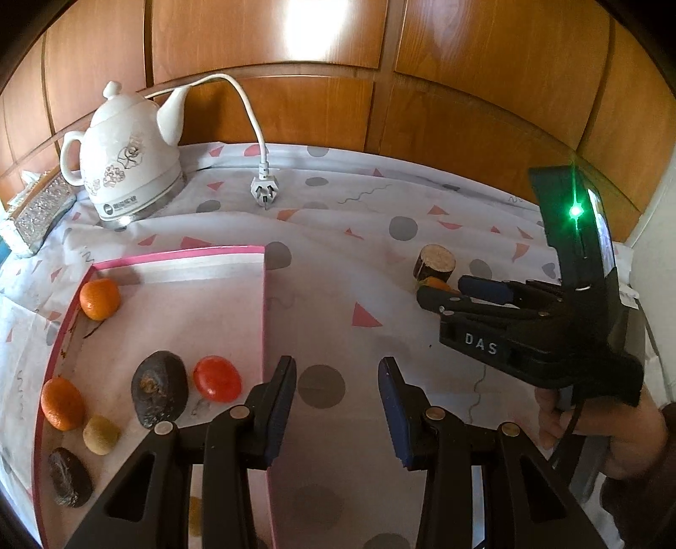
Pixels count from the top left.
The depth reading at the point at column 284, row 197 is 29.7 cm.
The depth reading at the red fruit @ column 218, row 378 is 12.9 cm.
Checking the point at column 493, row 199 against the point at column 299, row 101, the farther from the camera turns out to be the point at column 493, row 199.
